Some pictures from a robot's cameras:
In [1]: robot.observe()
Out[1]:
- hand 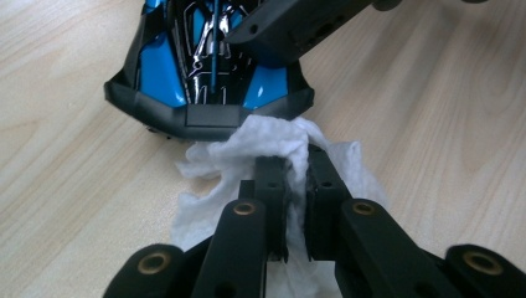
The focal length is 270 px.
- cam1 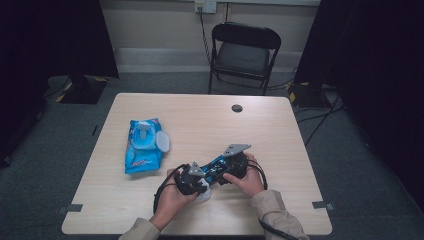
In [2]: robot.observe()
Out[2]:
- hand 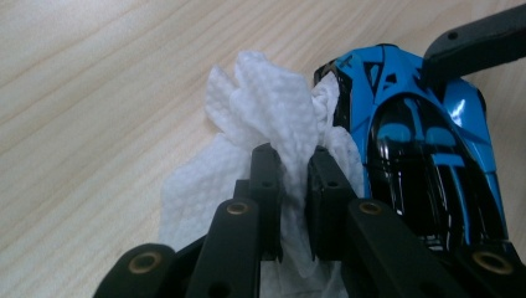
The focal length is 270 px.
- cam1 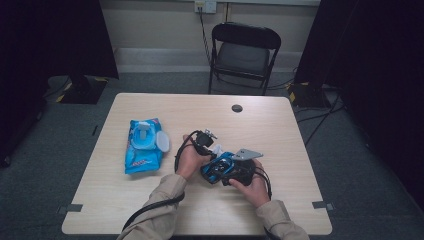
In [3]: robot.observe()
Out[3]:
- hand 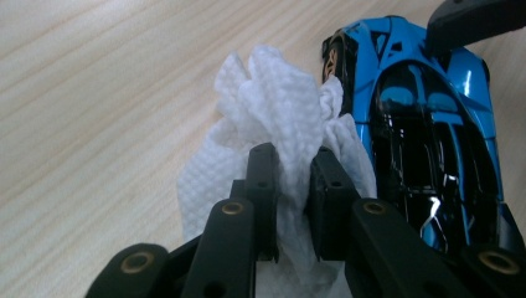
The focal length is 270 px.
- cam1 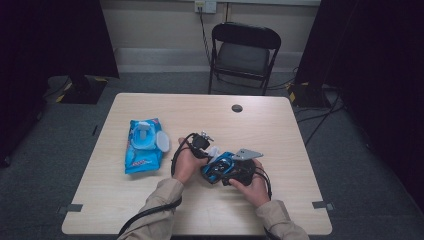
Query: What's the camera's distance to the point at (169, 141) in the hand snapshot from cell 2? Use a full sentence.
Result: The range from the camera to the point at (169, 141) in the hand snapshot from cell 2 is 113 mm.
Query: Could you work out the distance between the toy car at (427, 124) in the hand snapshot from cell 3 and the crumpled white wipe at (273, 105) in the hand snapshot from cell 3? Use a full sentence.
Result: The real-world distance between the toy car at (427, 124) in the hand snapshot from cell 3 and the crumpled white wipe at (273, 105) in the hand snapshot from cell 3 is approximately 56 mm.
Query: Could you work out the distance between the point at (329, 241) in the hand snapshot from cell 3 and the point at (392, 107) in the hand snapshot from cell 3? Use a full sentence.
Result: As the crow flies, the point at (329, 241) in the hand snapshot from cell 3 to the point at (392, 107) in the hand snapshot from cell 3 is 60 mm.
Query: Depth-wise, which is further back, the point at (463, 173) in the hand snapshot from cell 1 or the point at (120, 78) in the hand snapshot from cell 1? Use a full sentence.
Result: Of the point at (463, 173) in the hand snapshot from cell 1 and the point at (120, 78) in the hand snapshot from cell 1, the more distant from the viewpoint is the point at (463, 173) in the hand snapshot from cell 1.
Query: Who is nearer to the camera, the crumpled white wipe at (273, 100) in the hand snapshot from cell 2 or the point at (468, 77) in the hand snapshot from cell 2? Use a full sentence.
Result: Measured from the camera, the closer of the crumpled white wipe at (273, 100) in the hand snapshot from cell 2 and the point at (468, 77) in the hand snapshot from cell 2 is the crumpled white wipe at (273, 100) in the hand snapshot from cell 2.
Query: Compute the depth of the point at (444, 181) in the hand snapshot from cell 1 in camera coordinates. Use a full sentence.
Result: The point at (444, 181) in the hand snapshot from cell 1 has a depth from the camera of 124 mm.
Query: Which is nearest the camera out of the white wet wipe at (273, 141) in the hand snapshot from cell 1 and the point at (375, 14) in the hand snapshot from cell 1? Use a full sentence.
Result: From the camera's viewpoint, the closer of the white wet wipe at (273, 141) in the hand snapshot from cell 1 and the point at (375, 14) in the hand snapshot from cell 1 is the white wet wipe at (273, 141) in the hand snapshot from cell 1.
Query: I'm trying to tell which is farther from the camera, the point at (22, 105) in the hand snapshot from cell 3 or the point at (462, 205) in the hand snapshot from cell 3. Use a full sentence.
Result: Of the point at (22, 105) in the hand snapshot from cell 3 and the point at (462, 205) in the hand snapshot from cell 3, the one farther from the camera is the point at (22, 105) in the hand snapshot from cell 3.
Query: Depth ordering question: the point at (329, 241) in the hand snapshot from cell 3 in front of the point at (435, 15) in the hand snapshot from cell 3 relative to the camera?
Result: Yes
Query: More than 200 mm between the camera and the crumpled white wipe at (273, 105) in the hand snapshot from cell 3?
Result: No
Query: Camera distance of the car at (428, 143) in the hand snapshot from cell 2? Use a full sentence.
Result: The distance from the camera to the car at (428, 143) in the hand snapshot from cell 2 is 98 mm.
